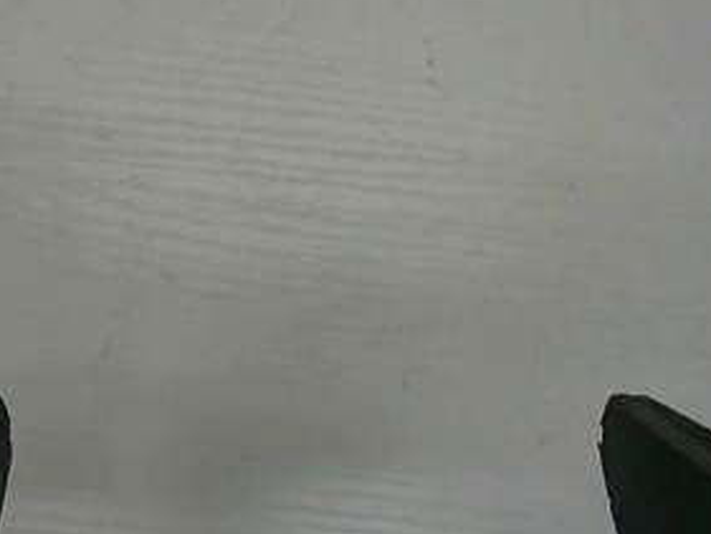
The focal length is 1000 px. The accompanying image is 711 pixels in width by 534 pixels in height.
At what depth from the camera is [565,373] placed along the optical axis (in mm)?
252

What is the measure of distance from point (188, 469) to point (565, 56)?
0.455 feet

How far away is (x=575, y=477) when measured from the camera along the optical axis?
0.25 metres

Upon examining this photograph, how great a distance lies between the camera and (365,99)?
0.805ft

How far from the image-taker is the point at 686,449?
120mm

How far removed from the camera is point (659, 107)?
258 mm

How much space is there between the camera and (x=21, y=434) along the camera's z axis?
0.23 m

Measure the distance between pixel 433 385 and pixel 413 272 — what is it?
0.03 metres

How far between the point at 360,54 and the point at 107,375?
0.324ft

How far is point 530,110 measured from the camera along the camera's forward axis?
0.25 meters

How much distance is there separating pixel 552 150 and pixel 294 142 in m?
0.07

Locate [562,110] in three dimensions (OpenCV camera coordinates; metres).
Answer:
(0.052, -0.040, 0.254)

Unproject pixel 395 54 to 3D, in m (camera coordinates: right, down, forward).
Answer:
(0.010, -0.052, 0.247)

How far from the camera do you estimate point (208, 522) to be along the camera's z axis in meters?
0.24

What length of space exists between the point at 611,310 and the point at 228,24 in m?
0.12

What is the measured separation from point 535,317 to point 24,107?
0.440ft

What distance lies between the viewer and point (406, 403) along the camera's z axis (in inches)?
9.63

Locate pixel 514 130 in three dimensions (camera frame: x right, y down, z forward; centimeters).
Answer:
(4.0, -3.4, 25.1)
